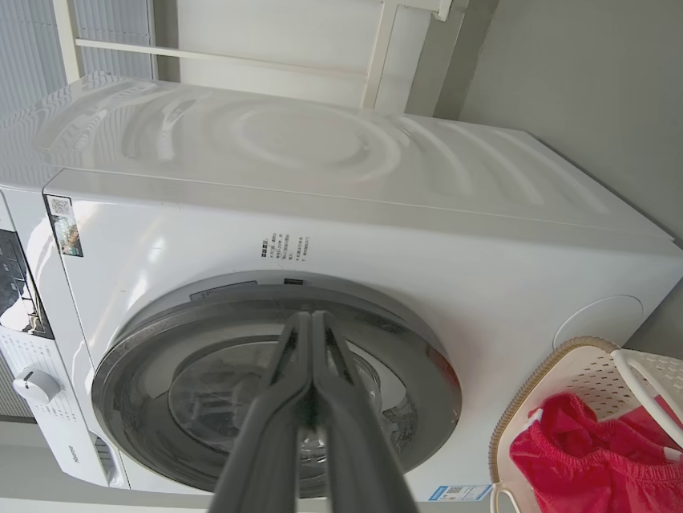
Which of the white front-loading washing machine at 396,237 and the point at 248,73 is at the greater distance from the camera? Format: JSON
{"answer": "point at 248,73"}
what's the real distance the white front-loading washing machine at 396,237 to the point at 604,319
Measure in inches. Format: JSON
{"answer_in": 11.9}
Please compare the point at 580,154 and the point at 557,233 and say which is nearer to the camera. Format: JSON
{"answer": "point at 557,233"}
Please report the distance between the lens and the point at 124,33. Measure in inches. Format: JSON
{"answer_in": 45.2}
